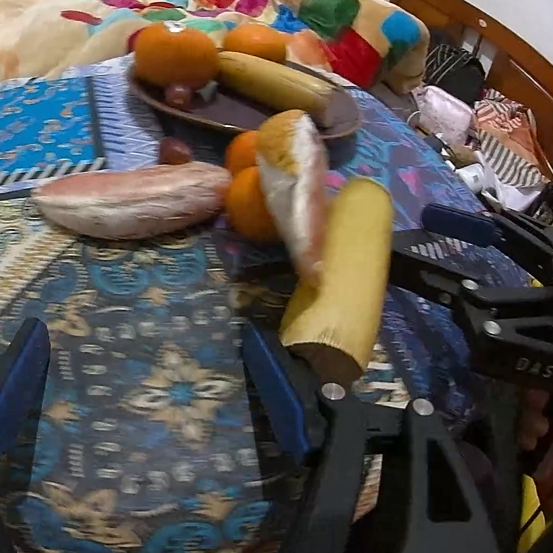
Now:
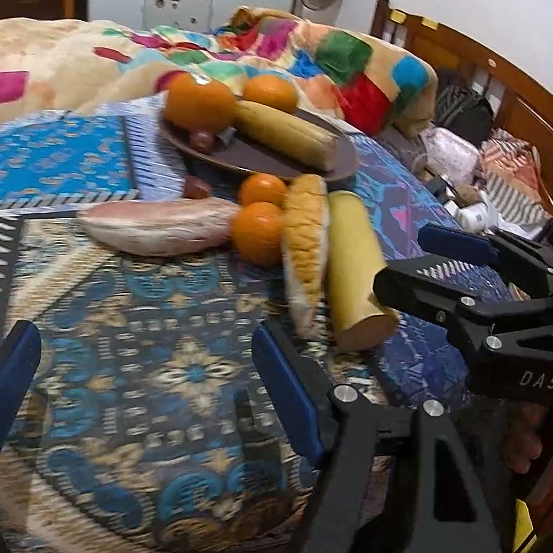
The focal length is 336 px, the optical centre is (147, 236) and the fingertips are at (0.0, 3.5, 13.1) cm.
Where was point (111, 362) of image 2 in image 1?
[74, 384]
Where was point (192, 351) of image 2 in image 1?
[175, 364]
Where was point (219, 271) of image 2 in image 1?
[206, 255]
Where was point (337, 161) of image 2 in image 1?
[337, 115]
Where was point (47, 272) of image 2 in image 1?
out of view
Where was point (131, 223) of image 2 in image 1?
[94, 200]
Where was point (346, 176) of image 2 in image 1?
[346, 133]
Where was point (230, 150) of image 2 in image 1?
[212, 107]
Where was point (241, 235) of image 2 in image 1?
[232, 208]
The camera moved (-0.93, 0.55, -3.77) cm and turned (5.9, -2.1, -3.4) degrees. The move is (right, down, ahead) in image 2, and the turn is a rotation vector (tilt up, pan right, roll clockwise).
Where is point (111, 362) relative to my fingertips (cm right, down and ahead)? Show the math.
In image 1: (74, 384)
Lens distortion: large, but it mostly cancels out here
With the camera's turn undone = (74, 384) rotated by (-5.9, 2.1, 3.4) degrees = (73, 421)
Disparity in y = 421 - 362 = 59 px
Pixels from centre = 421 - 236 = 185 px
Depth = (focal length × move down - pixels from centre × move ahead) / disparity = (336 × 0.55 - 185 × (-3.77)) / 59 = (184.8 - (-697.45)) / 59 = 882.25 / 59 = 15.0 cm
Right of the camera ≈ -1.7 cm
Down from the camera ≈ 5.9 cm
From the fingertips = (right, down, depth) - fingertips = (-1.7, 5.9, 15.0) - (0.0, 3.5, 13.1) = (-1.7, 2.4, 1.9) cm
Between the fingers? no
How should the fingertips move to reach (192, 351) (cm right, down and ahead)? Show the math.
In image 1: (175, 364)
Lens distortion: small
With the camera's turn undone = (175, 364) rotated by (-5.9, 2.1, 3.4) degrees = (180, 408)
Disparity in y = 408 - 351 = 57 px
Pixels from centre = 408 - 236 = 172 px
Depth = (focal length × move down - pixels from centre × move ahead) / disparity = (336 × 0.55 - 172 × (-3.77)) / 57 = (184.8 - (-648.44)) / 57 = 833.24 / 57 = 14.6 cm
Right of the camera ≈ 2.0 cm
Down from the camera ≈ 5.2 cm
From the fingertips = (right, down, depth) - fingertips = (2.0, 5.2, 14.6) - (0.0, 3.5, 13.1) = (2.0, 1.7, 1.5) cm
Between the fingers? no
